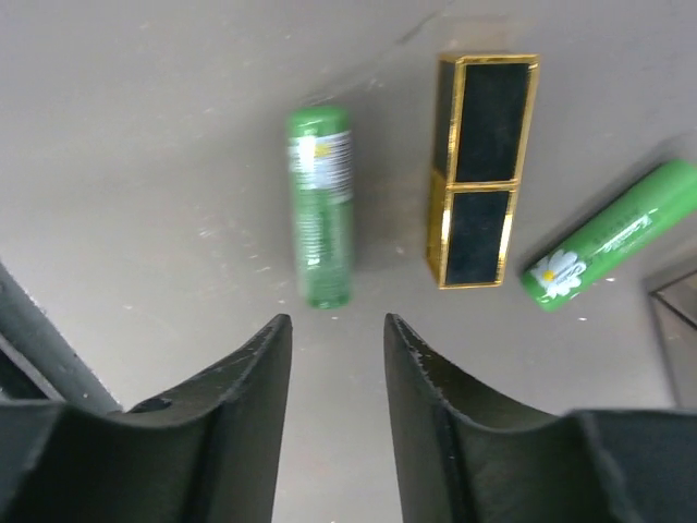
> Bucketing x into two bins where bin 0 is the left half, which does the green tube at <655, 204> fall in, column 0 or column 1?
column 1
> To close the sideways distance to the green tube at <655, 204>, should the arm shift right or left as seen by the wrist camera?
right
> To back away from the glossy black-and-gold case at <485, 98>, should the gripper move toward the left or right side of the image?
left
